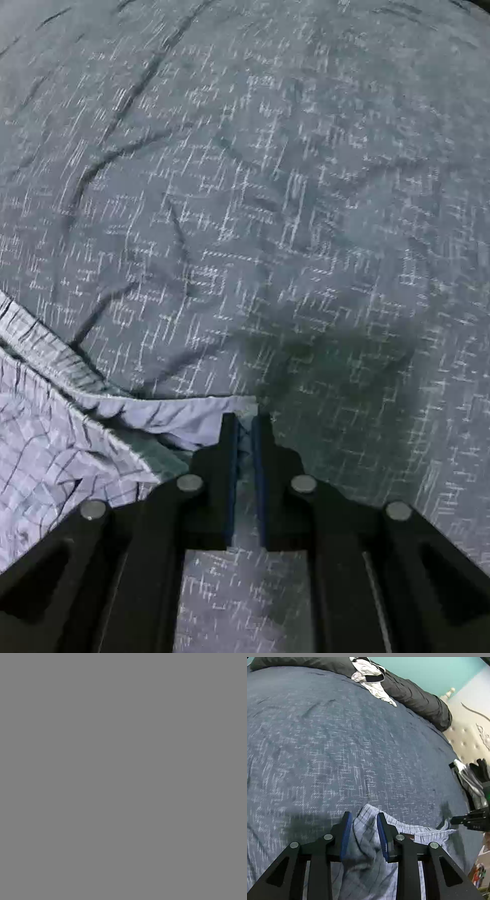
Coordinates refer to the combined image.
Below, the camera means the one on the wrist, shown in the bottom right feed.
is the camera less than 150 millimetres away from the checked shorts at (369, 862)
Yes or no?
yes
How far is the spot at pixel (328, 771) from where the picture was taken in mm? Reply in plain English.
From where the picture was taken, the spot at pixel (328, 771) is about 156 millimetres away.
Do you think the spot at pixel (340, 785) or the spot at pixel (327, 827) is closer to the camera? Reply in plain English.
Between the spot at pixel (340, 785) and the spot at pixel (327, 827), the one that comes first in depth is the spot at pixel (327, 827).
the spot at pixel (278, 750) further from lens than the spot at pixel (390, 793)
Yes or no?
no
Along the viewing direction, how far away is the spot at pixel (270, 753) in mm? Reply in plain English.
Looking through the camera, the spot at pixel (270, 753) is about 114 millimetres away.
